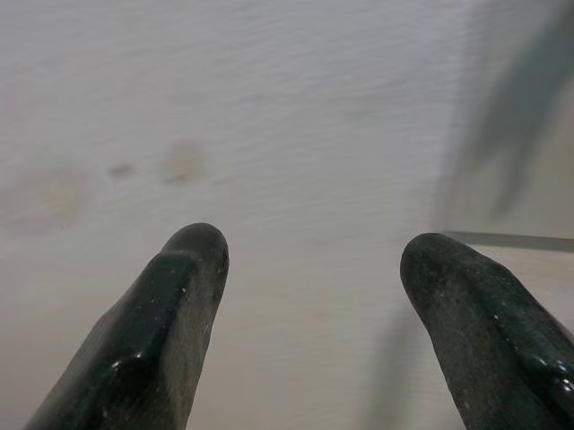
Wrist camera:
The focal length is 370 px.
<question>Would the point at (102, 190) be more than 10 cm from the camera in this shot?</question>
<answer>yes</answer>
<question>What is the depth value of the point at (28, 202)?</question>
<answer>Looks like 24.0 cm.</answer>
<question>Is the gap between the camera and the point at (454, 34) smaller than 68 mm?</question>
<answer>no</answer>
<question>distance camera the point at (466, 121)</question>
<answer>The camera is 18.0 cm from the point at (466, 121).</answer>
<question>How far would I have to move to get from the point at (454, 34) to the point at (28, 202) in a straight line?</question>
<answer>About 26.9 cm.</answer>
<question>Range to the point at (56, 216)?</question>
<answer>The point at (56, 216) sits about 24.1 cm away.</answer>
